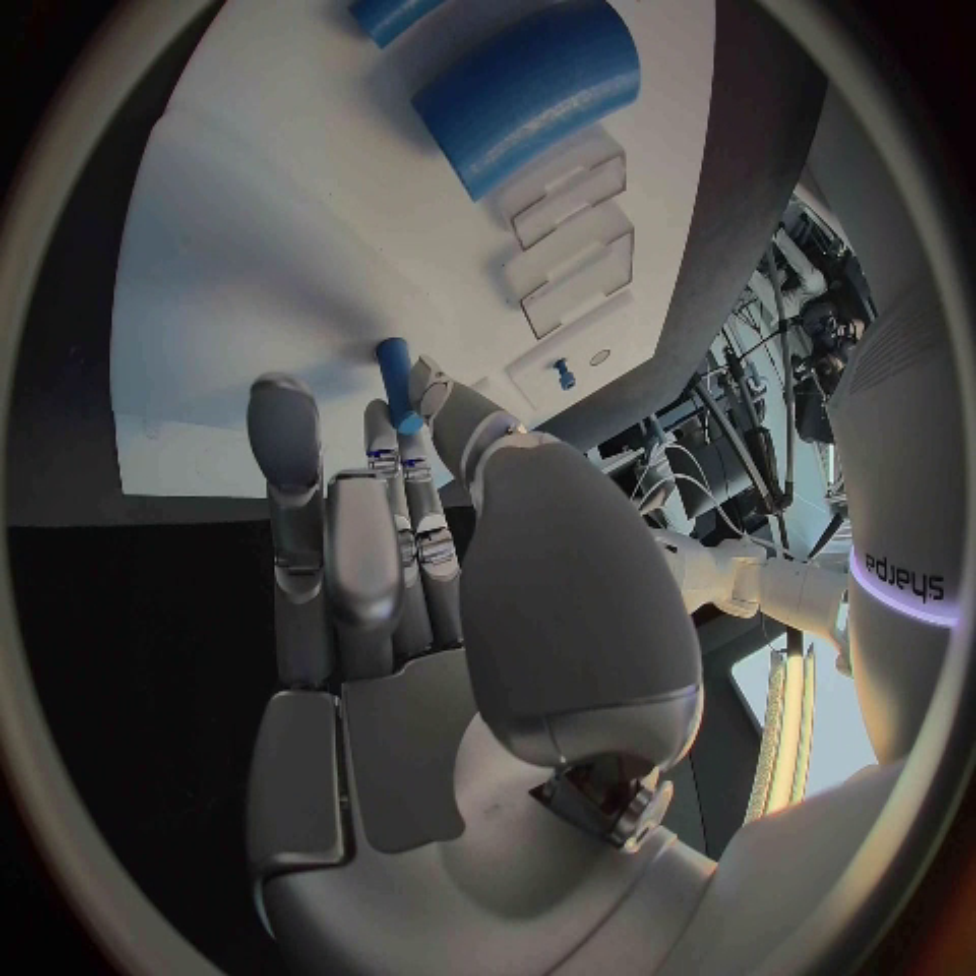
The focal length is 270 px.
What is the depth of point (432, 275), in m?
0.116
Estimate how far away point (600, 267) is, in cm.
12.1
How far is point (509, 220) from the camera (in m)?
0.092
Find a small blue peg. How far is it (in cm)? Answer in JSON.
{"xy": [395, 385], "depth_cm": 12.1}
